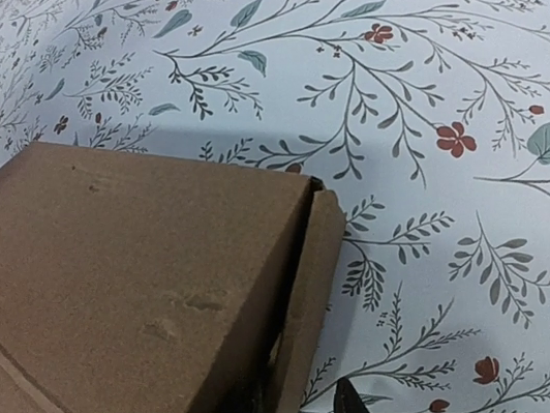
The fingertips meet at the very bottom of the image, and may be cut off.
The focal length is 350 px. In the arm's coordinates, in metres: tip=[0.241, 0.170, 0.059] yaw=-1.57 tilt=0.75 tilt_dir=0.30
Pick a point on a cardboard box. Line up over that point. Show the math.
Cardboard box: pixel (133, 283)
Spot straight below the gripper: (330, 365)
Offset right in the image ≈ -0.036 m
Offset up in the image ≈ 0.031 m
Image right, in the arm's axes = (cos(yaw), sin(yaw)) = (cos(-1.57), sin(-1.57)) = (0.001, -1.000)
Image up, in the arm's axes = (-sin(yaw), cos(yaw)) = (1.000, 0.001)
Move = offset right · image right + offset up · image up = -0.036 · (0.001, -1.000) + 0.031 · (1.000, 0.001) = (0.031, 0.036) m
Goal = tip + move = (0.241, 0.170) + (0.031, 0.036) = (0.272, 0.206) m
Length of the move = √(0.031² + 0.036²) = 0.048 m
Lined up already (within 0.02 m)? 0.048 ≥ 0.02, so no
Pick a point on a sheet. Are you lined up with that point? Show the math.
Sheet: pixel (449, 94)
Spot straight below the gripper: (330, 365)
Offset right in the image ≈ 0.068 m
Offset up in the image ≈ 0.121 m
Image right, in the arm's axes = (cos(yaw), sin(yaw)) = (cos(-1.57), sin(-1.57)) = (0.001, -1.000)
Image up, in the arm's axes = (-sin(yaw), cos(yaw)) = (1.000, 0.001)
Move = offset right · image right + offset up · image up = 0.068 · (0.001, -1.000) + 0.121 · (1.000, 0.001) = (0.121, -0.068) m
Goal = tip + move = (0.241, 0.170) + (0.121, -0.068) = (0.362, 0.102) m
Length of the move = √(0.121² + (-0.068)²) = 0.139 m
Lined up (within 0.02 m)? 0.139 ≥ 0.02, so no
